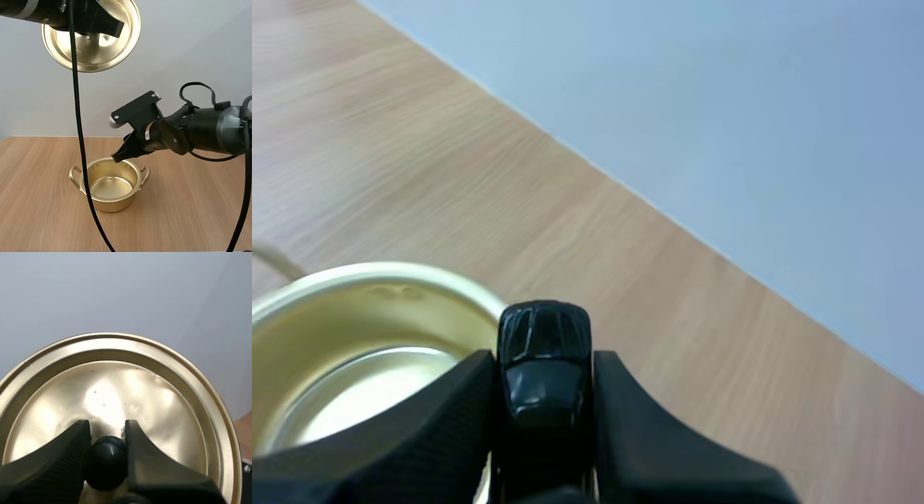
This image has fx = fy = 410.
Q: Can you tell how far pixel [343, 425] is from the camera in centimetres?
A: 22.3 cm.
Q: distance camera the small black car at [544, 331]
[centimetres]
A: 11.0 cm.
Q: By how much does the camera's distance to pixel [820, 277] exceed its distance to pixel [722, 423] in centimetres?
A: 4.9 cm.
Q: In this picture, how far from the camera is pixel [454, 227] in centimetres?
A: 33.1 cm.
